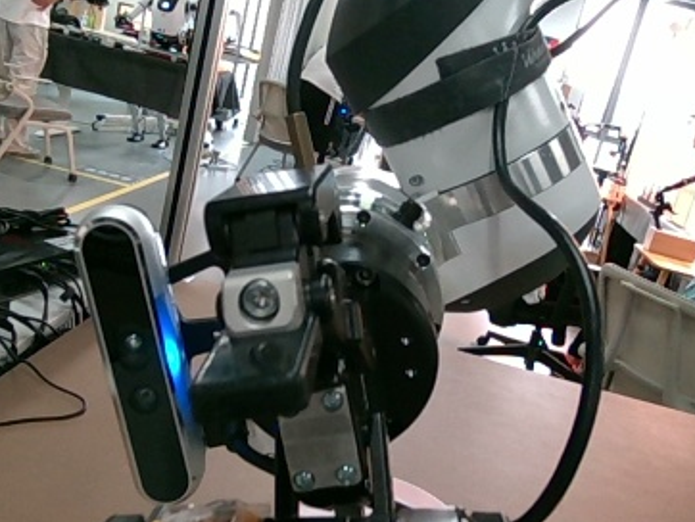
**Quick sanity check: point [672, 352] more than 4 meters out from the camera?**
no

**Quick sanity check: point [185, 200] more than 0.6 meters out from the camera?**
yes

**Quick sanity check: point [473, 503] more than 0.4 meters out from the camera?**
yes

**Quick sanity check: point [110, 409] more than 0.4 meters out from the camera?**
yes

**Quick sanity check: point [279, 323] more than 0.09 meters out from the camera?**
yes

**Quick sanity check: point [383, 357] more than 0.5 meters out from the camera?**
no

